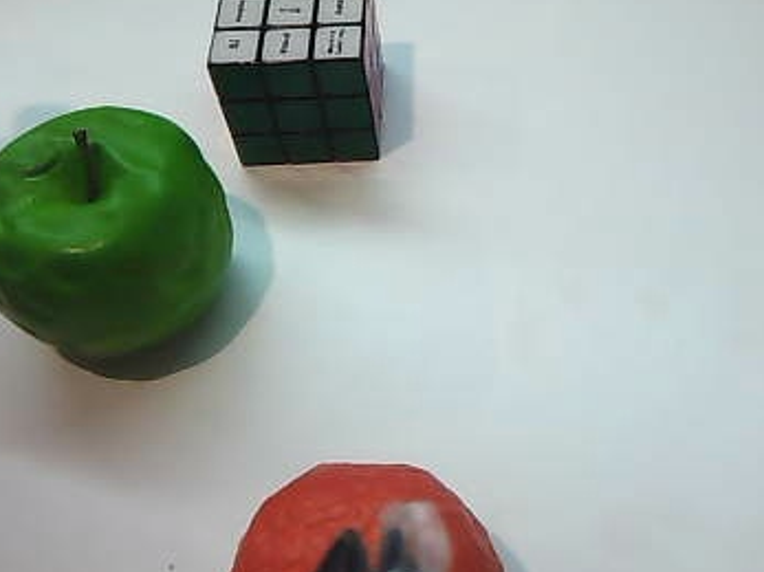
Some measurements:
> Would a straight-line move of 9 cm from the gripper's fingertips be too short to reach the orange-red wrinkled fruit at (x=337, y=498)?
yes
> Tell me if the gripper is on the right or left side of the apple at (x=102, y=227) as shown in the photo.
right
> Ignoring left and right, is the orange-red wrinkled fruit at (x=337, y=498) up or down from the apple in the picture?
down
